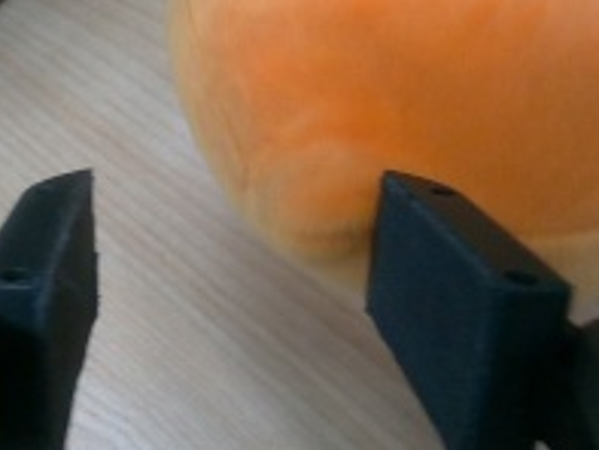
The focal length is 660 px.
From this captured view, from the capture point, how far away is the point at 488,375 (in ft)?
0.26

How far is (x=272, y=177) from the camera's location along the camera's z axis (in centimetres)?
11.6

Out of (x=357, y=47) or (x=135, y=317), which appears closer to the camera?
(x=357, y=47)

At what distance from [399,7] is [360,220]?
35mm

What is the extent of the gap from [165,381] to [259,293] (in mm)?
37

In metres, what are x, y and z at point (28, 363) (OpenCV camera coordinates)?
(-0.029, 0.015, 0.069)

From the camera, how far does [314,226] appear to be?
0.11m

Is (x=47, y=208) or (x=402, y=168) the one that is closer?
(x=47, y=208)

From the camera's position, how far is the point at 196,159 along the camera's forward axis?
8.59 inches

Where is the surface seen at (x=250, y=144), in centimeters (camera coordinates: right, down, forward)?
(-0.9, -1.5, 11.9)

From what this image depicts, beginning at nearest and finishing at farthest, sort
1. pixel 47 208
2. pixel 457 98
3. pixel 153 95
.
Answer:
pixel 47 208
pixel 457 98
pixel 153 95

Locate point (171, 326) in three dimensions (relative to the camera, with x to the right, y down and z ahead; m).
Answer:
(-0.038, 0.030, 0.195)

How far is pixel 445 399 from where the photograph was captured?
86mm

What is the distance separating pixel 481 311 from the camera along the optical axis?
0.255 ft

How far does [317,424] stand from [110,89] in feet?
0.45

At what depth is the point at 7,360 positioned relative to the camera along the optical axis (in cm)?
6.8

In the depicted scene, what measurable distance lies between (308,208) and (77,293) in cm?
4.2

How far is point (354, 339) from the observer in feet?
0.62

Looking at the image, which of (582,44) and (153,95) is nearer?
(582,44)

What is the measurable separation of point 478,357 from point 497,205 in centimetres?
4.2

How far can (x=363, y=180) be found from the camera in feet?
0.36

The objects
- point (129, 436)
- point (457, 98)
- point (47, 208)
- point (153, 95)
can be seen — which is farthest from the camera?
point (153, 95)

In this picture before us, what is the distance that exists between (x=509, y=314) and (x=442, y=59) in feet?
0.15
